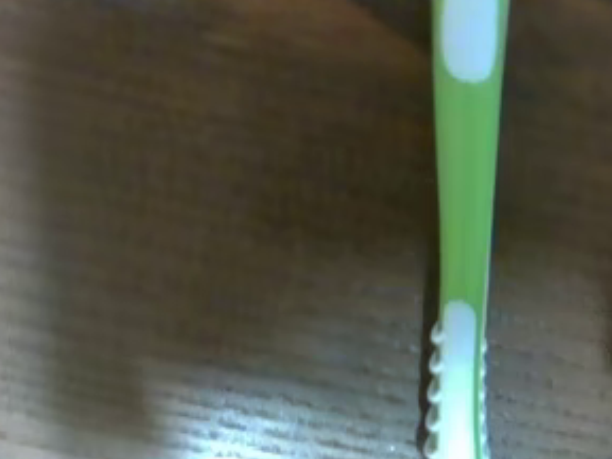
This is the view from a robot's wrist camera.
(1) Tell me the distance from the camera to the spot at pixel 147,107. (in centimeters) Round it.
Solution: roughly 11 cm
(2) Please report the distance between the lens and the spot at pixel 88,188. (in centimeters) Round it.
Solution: roughly 11 cm
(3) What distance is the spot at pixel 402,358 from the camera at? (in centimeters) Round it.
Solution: roughly 11 cm
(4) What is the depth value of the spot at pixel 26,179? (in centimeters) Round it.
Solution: roughly 11 cm
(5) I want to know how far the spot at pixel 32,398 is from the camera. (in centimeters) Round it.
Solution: roughly 12 cm
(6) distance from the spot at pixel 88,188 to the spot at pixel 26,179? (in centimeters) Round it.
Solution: roughly 1 cm
